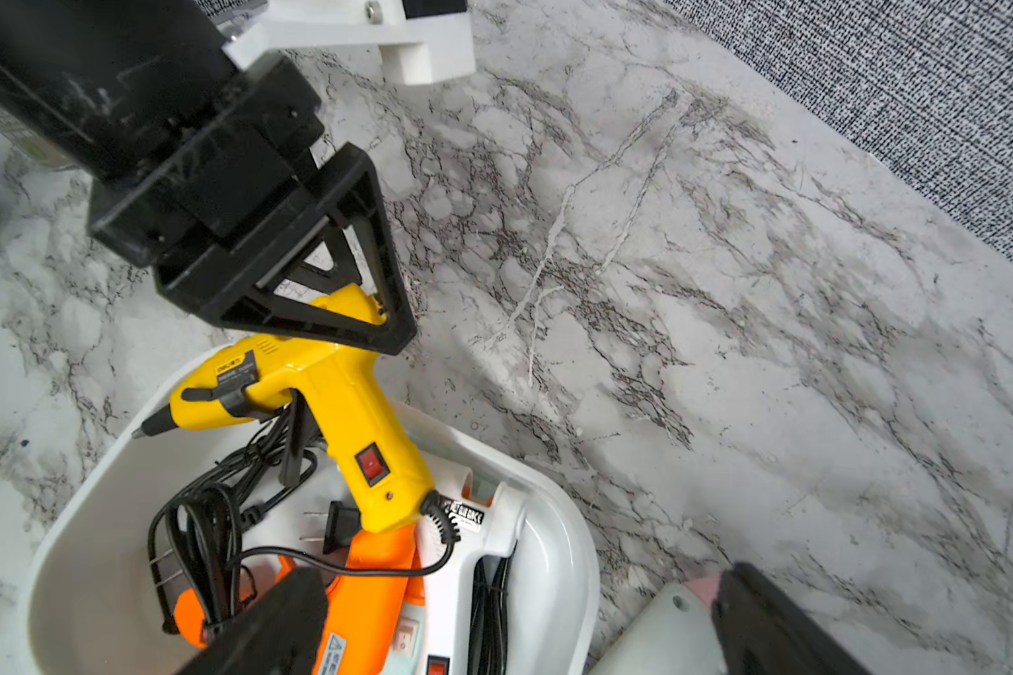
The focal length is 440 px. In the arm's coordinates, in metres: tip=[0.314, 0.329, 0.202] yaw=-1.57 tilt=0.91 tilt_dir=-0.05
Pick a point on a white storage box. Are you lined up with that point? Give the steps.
White storage box: pixel (96, 650)
Going straight down, the gripper lands at: (505, 580)
Gap right in the picture ≈ -0.198 m
Gap up in the picture ≈ -0.031 m
Picture right, in the arm's axes = (cos(yaw), sin(yaw)) = (cos(-1.57), sin(-1.57)) = (0.001, -1.000)
Picture up, in the arm's axes = (-sin(yaw), cos(yaw)) = (1.000, 0.001)
Move = gap right × picture right + gap up × picture up = -0.198 × (0.001, -1.000) + (-0.031) × (1.000, 0.001) = (-0.031, 0.198) m
Target = tip + move = (0.314, 0.329) + (-0.031, 0.198) = (0.283, 0.527) m
Distance to move = √((-0.031)² + 0.198²) = 0.200 m
Lined up (within 0.02 m)? 0.200 ≥ 0.02, so no
